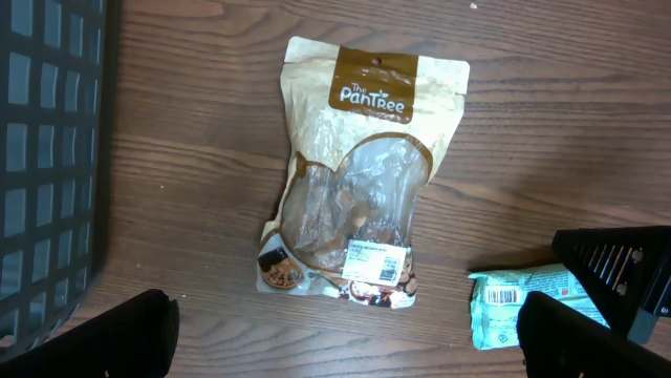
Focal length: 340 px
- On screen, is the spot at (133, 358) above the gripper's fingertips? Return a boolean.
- False.
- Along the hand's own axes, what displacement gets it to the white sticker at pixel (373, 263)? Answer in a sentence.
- Shift 1.2 in to the right, 4.3 in down and 6.4 in forward.
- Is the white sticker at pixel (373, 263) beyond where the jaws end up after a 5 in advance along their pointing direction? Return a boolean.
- True
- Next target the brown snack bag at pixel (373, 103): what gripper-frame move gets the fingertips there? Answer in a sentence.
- Along the gripper's own axes, the brown snack bag at pixel (373, 103) is offset from the fingertips by 1.1 in to the right, 0.5 in up and 8.3 in forward.
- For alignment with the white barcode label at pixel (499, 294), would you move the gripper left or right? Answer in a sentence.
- With respect to the fingers, the white barcode label at pixel (499, 294) is located on the right.
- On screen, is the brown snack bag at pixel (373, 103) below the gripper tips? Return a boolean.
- False.
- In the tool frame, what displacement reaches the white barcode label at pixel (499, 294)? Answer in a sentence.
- Go 5.8 in to the right, 5.9 in down and 6.5 in forward.
